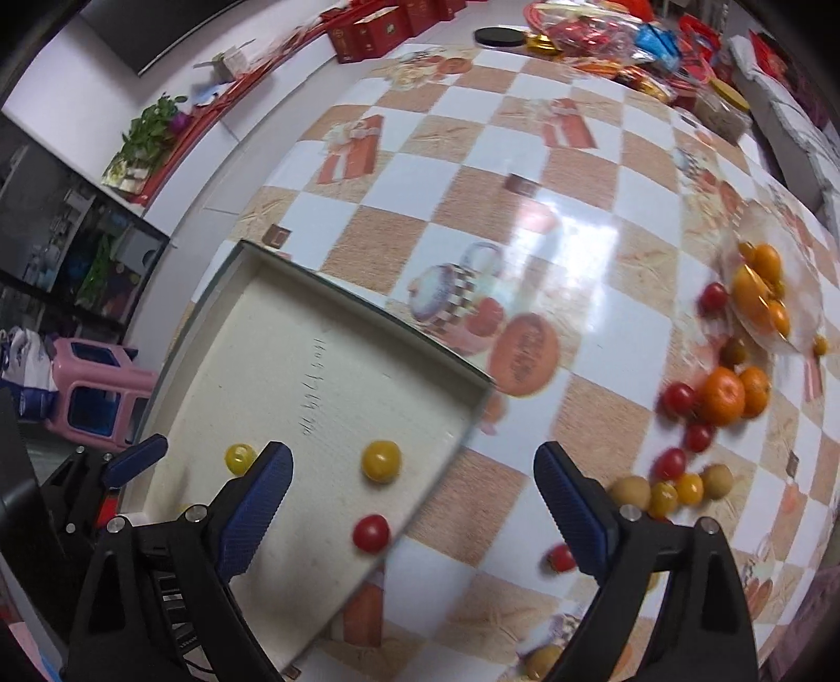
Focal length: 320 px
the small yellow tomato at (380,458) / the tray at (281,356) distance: 0.10m
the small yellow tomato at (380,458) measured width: 0.02m
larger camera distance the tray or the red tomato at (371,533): the tray
